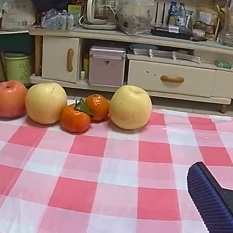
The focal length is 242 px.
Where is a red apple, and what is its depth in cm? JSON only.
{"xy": [10, 99], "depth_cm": 44.4}
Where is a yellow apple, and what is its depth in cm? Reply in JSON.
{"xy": [46, 102], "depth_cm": 42.7}
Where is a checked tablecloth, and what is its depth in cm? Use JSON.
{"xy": [93, 193], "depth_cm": 30.1}
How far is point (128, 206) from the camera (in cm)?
28.3
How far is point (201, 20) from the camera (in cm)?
146.3
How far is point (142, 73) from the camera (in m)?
1.451
